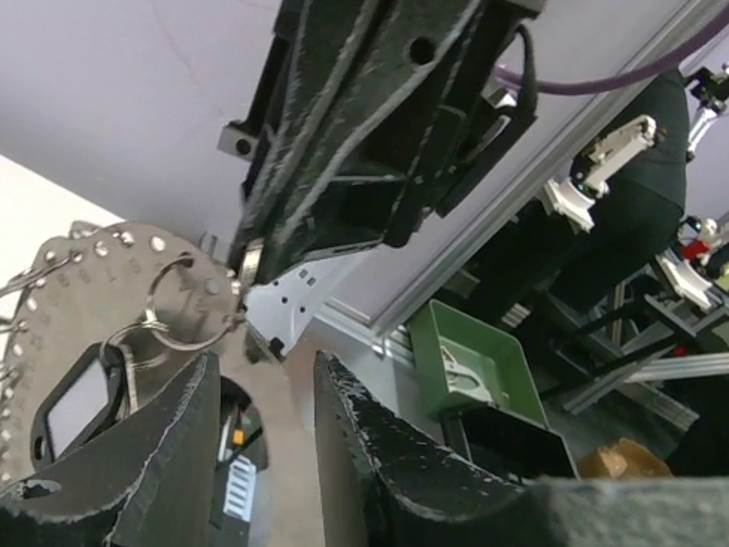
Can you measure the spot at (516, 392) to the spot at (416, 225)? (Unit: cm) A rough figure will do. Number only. 86
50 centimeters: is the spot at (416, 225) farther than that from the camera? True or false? False.
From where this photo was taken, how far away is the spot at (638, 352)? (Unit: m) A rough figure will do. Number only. 2.08
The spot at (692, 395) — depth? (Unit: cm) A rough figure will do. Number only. 308
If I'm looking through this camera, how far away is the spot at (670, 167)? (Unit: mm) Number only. 2069
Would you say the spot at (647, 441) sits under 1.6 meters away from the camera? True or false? False.
